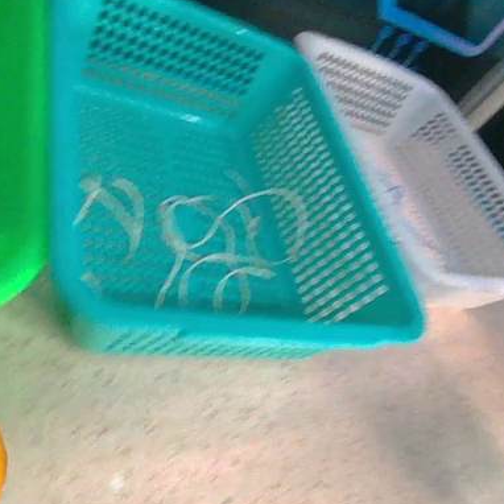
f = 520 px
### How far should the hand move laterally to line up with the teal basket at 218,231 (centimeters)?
3.6 centimeters left, approximately.

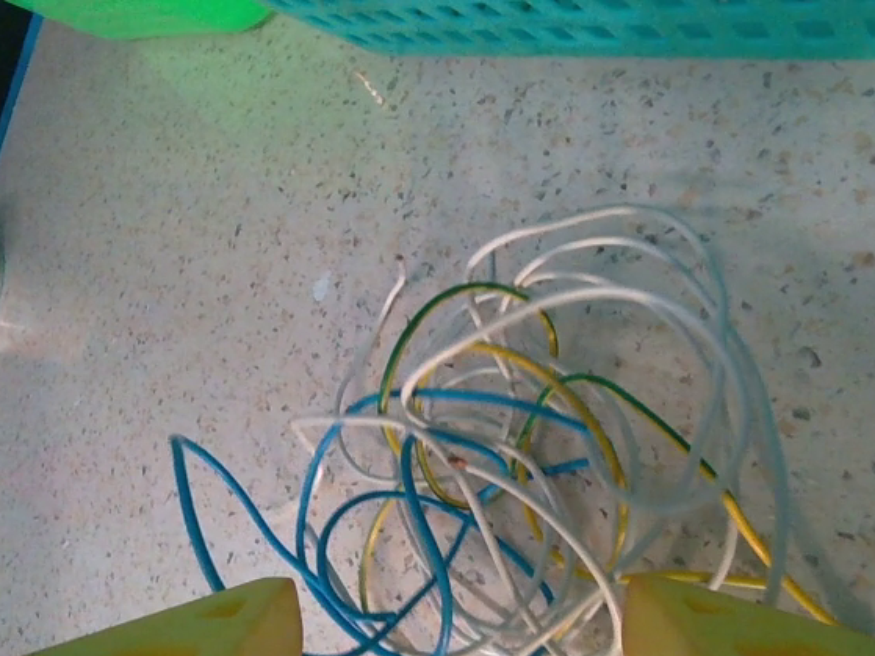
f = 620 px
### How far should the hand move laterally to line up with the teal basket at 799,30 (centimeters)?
5.8 centimeters right, approximately.

